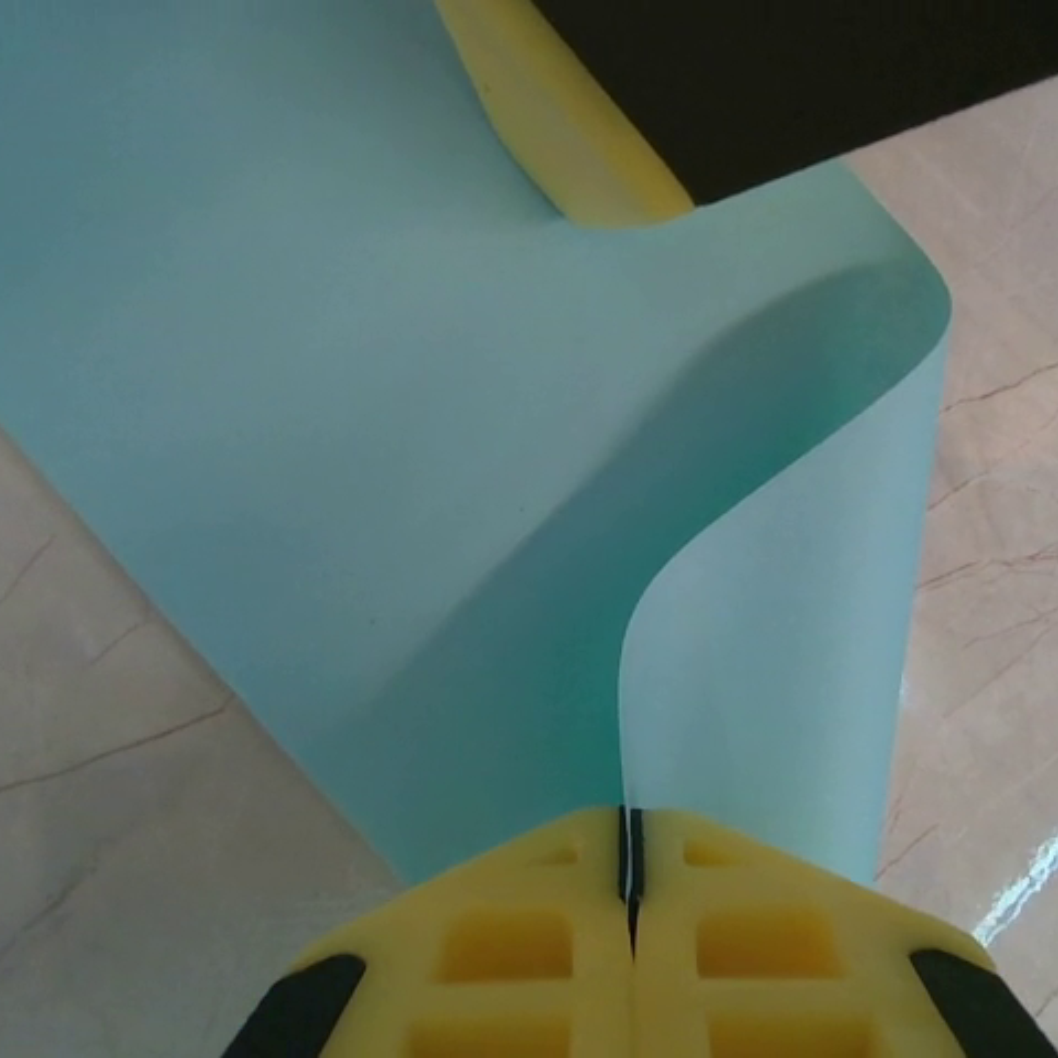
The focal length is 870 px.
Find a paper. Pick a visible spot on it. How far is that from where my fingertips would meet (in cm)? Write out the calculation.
Where the fingertips would meet: at (634, 859), depth: about 9.3 cm
Paper: at (402, 430), depth: about 9.8 cm
Ahead = object depth - fingertip depth = 9.8 - 9.3 = 0.5 cm
Right of the fingertips: about -2.6 cm
Down from the fingertips: about -4.7 cm
Total distance = sqrt(ahead^2 + right^2 + down^2) = sqrt(0.5^2 + (-2.6)^2 + (-4.7)^2) = 5.4 cm
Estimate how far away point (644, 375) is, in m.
0.107
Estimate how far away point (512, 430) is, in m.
0.102
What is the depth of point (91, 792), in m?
0.088
